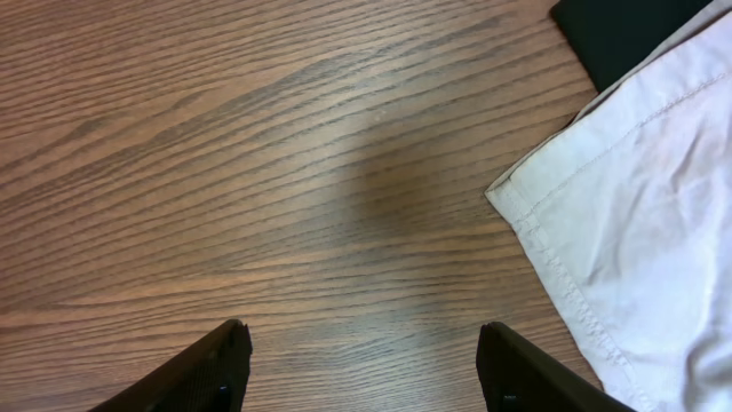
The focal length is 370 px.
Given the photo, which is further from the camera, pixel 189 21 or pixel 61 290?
pixel 61 290

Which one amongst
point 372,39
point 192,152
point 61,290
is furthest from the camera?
point 61,290

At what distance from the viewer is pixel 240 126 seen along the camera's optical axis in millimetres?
240

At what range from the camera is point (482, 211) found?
0.793ft

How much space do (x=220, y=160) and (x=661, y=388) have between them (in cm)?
34.0

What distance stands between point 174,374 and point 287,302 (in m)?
0.205

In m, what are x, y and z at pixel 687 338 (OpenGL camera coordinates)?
(0.215, -0.088, -0.243)

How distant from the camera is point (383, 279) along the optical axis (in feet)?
0.838

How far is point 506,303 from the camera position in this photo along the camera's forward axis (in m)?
0.254

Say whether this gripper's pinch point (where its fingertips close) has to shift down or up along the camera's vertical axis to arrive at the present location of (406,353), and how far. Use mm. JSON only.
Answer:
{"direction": "down", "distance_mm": 72}

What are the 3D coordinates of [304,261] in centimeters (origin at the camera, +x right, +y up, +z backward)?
(-4.0, -3.9, -25.6)

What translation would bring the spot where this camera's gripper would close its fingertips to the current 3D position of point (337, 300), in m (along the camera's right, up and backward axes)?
(-0.017, -0.033, -0.166)

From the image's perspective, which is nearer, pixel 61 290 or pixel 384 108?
pixel 384 108

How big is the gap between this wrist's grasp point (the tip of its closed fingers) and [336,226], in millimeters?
157

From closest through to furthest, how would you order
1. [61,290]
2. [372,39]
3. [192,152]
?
[372,39]
[192,152]
[61,290]

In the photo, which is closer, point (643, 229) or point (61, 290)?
point (643, 229)

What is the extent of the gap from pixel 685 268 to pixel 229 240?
29.6 cm

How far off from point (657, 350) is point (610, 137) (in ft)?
0.493

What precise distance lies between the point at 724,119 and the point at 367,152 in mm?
204

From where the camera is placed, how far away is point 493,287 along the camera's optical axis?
0.252 metres

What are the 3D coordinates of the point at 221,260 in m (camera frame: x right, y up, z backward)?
(-0.099, -0.039, -0.260)

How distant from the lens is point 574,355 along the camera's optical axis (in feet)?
0.847

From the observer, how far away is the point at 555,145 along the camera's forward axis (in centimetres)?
22.5

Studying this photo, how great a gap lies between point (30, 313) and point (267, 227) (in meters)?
0.200

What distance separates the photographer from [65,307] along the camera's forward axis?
0.905ft

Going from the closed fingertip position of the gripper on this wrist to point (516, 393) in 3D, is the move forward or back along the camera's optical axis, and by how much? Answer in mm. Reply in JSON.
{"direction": "back", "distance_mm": 21}

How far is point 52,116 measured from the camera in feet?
0.808
